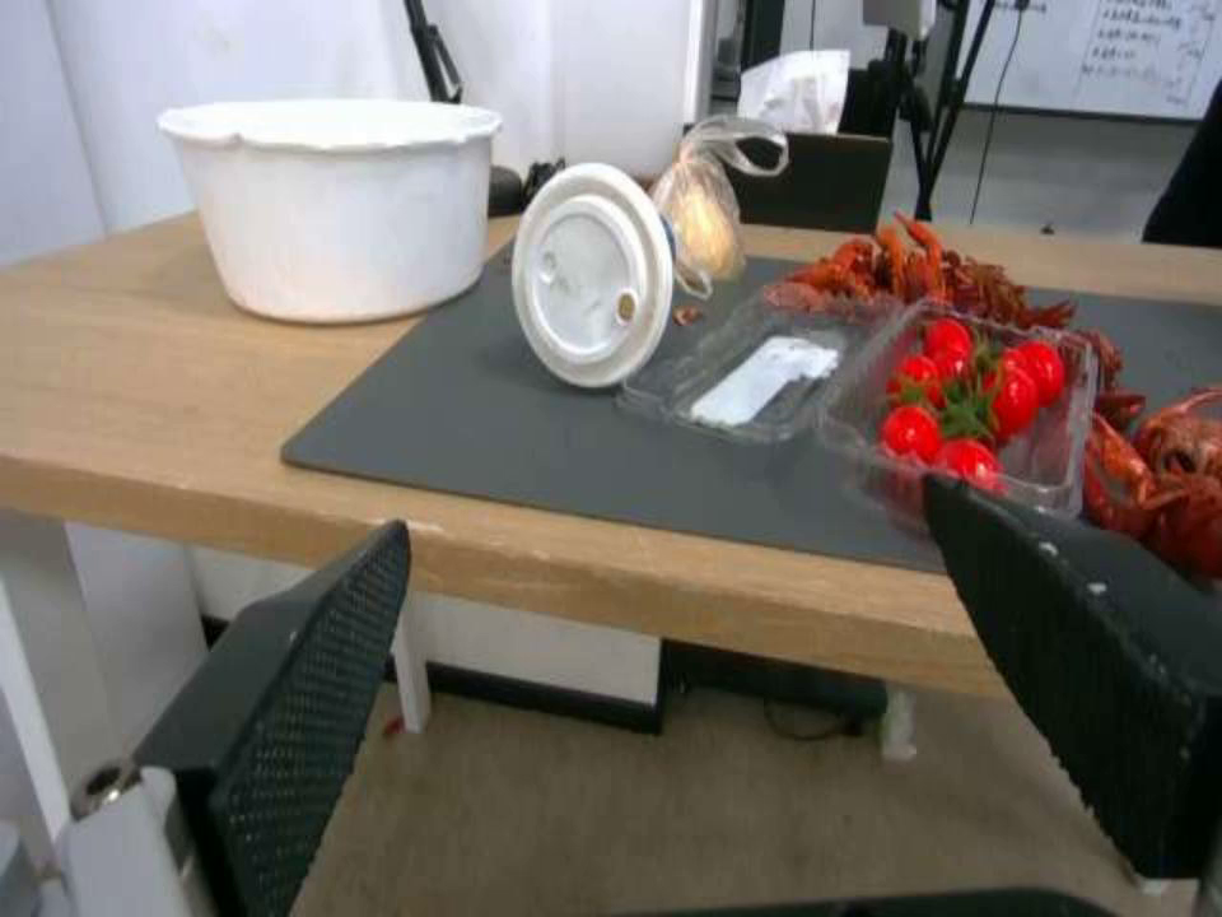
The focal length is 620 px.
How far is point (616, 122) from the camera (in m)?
0.781
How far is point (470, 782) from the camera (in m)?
1.102
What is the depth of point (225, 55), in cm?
86.5
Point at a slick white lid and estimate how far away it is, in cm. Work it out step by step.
Pixel: (593, 275)
Endpoints: (511, 276), (675, 276)
Size in the image = 675 - 511 = 164 px
Actual size ~ 9.0 cm
Depth = focal length * actual size / size in the image = 620 * 9.0 / 164 = 34.0 cm
